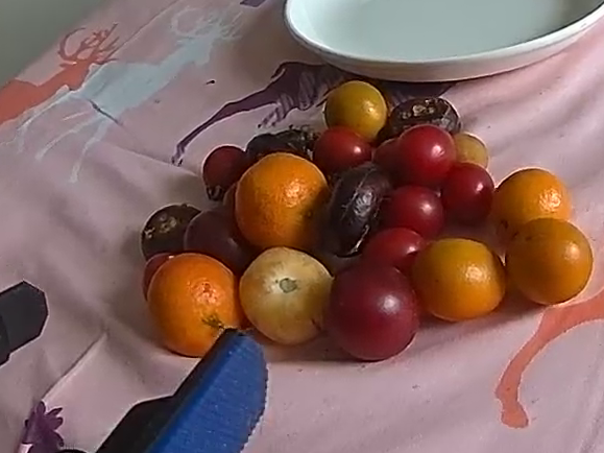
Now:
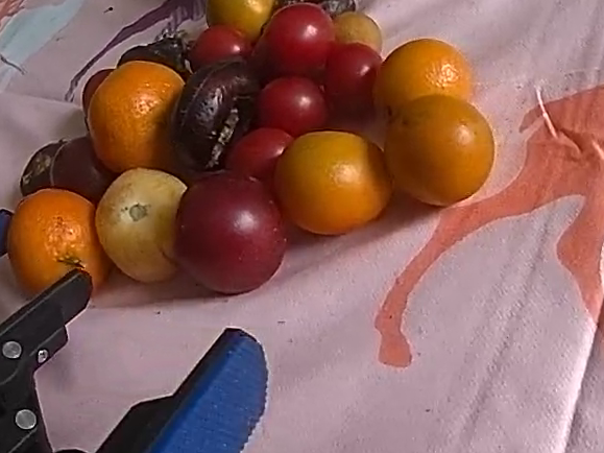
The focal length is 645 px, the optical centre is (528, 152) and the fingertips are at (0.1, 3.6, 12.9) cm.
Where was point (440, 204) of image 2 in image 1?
[544, 303]
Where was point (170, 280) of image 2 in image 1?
[307, 343]
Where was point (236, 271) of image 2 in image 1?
[379, 344]
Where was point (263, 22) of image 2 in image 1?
[380, 128]
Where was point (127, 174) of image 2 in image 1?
[273, 252]
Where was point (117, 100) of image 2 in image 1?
[272, 188]
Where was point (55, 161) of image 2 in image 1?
[189, 226]
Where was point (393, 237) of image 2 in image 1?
[506, 326]
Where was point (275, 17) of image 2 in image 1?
[404, 132]
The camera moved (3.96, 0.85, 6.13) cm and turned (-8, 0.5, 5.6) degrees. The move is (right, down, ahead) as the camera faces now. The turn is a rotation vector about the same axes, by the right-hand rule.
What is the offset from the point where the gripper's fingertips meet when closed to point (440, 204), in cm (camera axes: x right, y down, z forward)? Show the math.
Match in image 1: (544, 303)
Lens distortion: small
With the camera's turn undone = (544, 303) rotated by (8, -0.5, -5.6) degrees = (548, 209)
Disparity in x = 548 − 440 = 108 px
Pixels from centre = 548 − 528 = 20 px
Depth = (focal length × move right − pixels from centre × move ahead) ÷ disparity = (645 × 3.96 − 20 × 6.13) ÷ 108 = (2554.2 − 122.6) ÷ 108 = 2431.6 ÷ 108 = 22.5 cm
Right of the camera = (x − centre x) × depth ÷ focal length = (440 − 528) × 22.5 ÷ 645 = -3.1 cm
Down from the camera = (y − centre y) × depth ÷ focal length = (204 − 152) × 22.5 ÷ 645 = 1.8 cm
From the fingertips = (right, down, depth) − fingertips = (-3.1, 1.8, 22.5) − (0.1, 3.6, 12.9) = (-3.2, -1.8, 9.6) cm
Between the fingers? no
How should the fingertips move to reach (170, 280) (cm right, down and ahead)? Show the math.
Match in image 1: (307, 343)
Lens distortion: too large to triangulate
Estimated depth ≈ 20.6 cm
Right of the camera ≈ -13.1 cm
Down from the camera ≈ 4.7 cm
From the fingertips = (right, down, depth) − fingertips = (-13.1, 4.7, 20.6) − (0.1, 3.6, 12.9) = (-13.2, 1.1, 7.7) cm
Between the fingers? no
